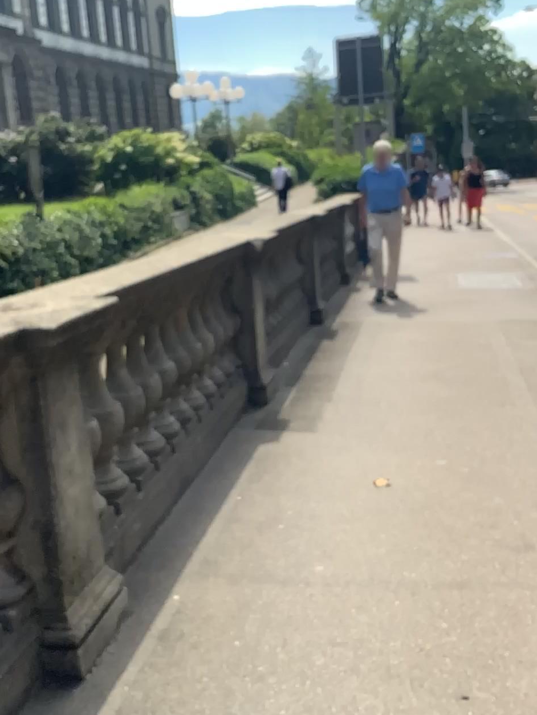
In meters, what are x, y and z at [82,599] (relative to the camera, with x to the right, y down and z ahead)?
(-0.57, 0.74, 2.83)

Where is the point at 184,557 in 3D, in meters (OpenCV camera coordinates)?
(-0.31, 0.74, 3.44)

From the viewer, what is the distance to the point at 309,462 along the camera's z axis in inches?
179

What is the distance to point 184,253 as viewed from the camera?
4070 mm

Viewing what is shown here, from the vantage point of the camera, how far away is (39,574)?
2.68m

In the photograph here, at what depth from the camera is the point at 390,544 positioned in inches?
141

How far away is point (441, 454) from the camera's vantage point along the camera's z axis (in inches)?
182

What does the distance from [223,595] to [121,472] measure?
64 centimetres

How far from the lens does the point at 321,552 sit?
3514 millimetres

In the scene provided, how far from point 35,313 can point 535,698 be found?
1.70 m

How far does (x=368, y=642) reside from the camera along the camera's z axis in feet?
9.38

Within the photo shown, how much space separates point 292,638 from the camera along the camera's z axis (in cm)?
289

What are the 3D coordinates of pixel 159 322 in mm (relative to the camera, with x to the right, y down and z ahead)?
(-489, -158, 4092)

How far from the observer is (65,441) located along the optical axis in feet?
8.71
